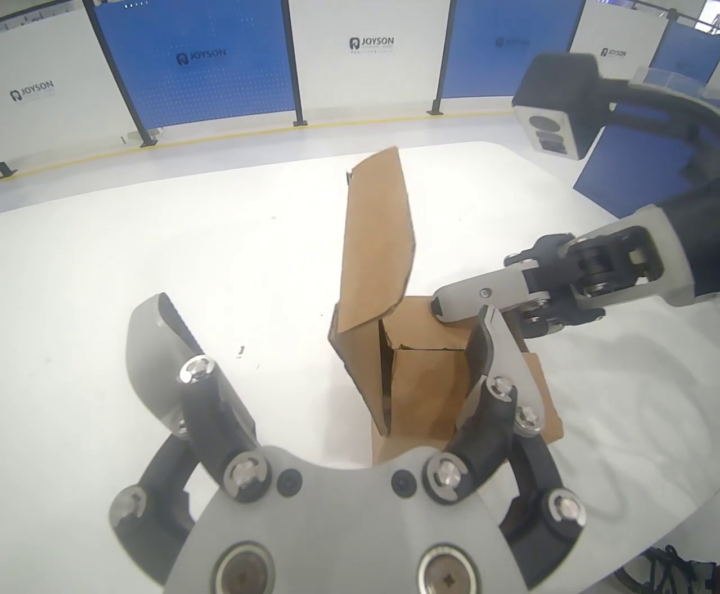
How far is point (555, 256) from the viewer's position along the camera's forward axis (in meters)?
0.130

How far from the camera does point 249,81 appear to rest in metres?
2.384

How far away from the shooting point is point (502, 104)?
9.460 feet

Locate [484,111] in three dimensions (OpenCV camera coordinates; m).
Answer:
(1.507, -2.090, 2.920)

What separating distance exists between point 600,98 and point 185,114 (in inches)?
132.20

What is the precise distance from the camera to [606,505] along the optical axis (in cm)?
15.3

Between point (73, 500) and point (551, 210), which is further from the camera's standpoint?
point (551, 210)

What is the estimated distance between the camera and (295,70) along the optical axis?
7.841 ft

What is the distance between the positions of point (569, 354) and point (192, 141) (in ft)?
11.069

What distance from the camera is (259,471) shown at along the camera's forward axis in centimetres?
5.8

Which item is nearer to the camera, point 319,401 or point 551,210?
point 319,401

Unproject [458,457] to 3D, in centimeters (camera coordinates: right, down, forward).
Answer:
(2.7, 4.0, 6.5)

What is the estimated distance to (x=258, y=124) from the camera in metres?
2.657

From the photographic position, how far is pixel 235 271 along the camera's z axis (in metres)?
0.306

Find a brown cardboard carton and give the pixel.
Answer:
[375, 254]

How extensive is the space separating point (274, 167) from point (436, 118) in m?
3.069

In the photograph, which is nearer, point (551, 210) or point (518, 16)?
point (551, 210)

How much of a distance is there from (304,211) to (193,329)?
0.720 feet
